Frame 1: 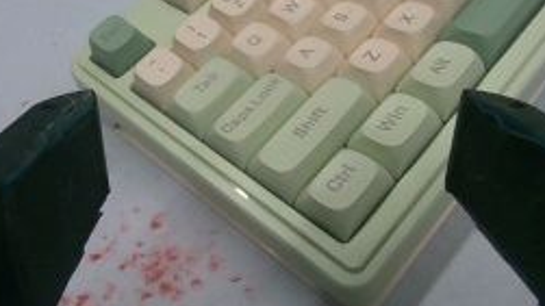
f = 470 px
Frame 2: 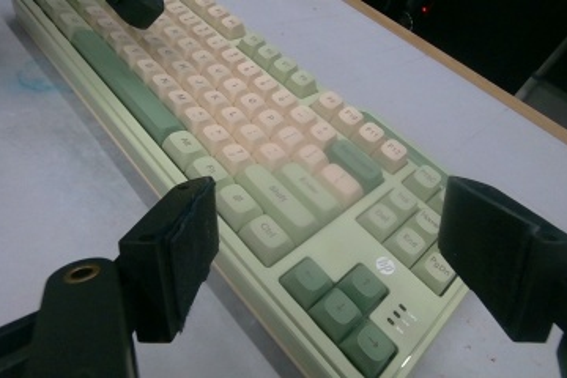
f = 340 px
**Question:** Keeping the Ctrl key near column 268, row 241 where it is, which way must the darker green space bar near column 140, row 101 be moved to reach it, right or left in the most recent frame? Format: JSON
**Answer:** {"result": "right"}

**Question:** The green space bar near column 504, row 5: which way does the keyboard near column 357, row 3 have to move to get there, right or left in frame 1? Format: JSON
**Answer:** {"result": "right"}

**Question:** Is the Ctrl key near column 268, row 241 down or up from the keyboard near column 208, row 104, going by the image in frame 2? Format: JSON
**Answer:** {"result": "down"}

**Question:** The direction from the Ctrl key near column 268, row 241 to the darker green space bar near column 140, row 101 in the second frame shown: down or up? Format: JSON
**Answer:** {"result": "up"}

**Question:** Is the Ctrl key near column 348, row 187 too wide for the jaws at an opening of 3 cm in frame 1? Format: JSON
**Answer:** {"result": false}

